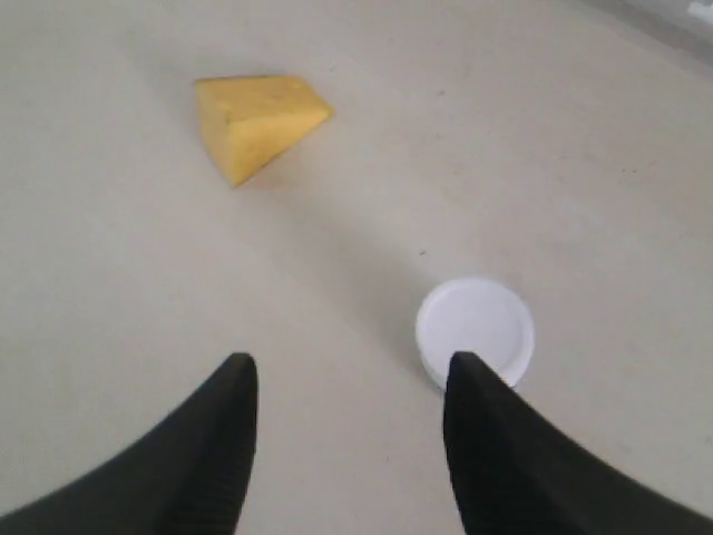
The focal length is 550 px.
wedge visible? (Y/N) Y
